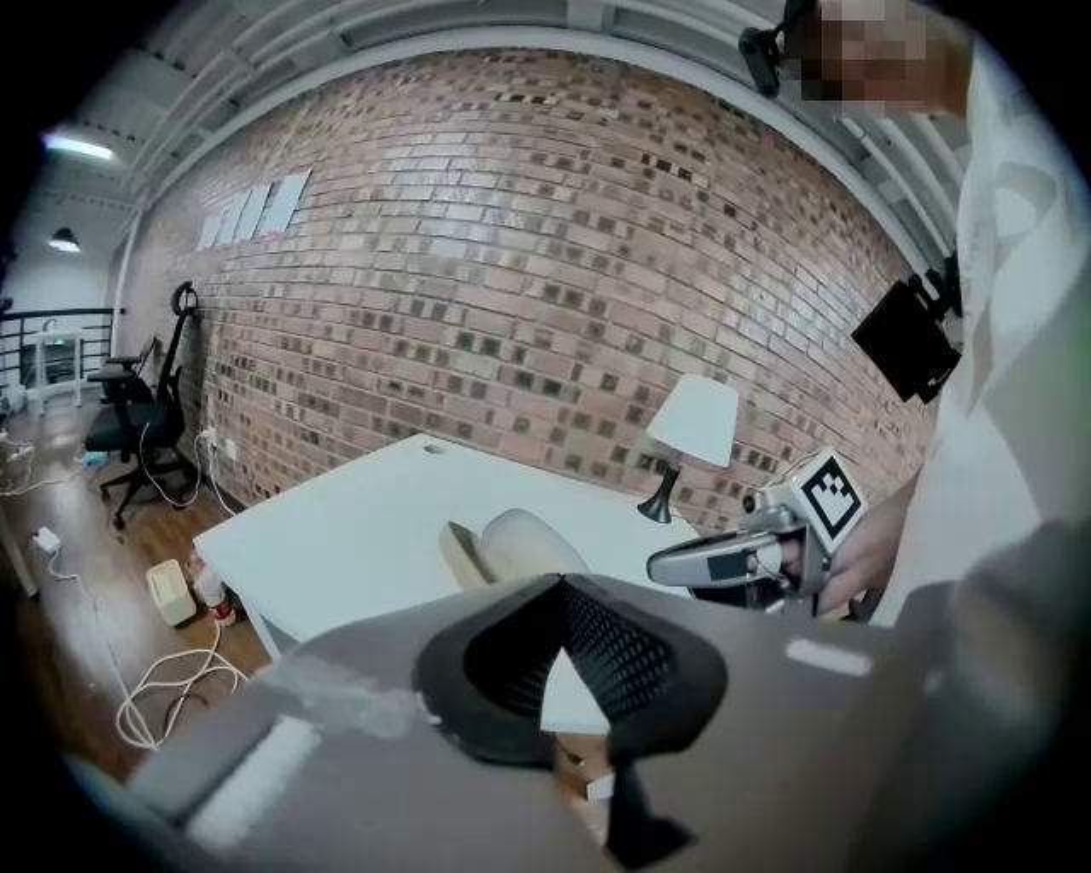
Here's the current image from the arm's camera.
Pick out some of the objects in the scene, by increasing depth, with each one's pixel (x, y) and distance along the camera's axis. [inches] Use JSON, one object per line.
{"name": "beige rounded object", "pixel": [517, 544], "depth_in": 12.8}
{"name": "white table lamp", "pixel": [698, 418], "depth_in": 20.4}

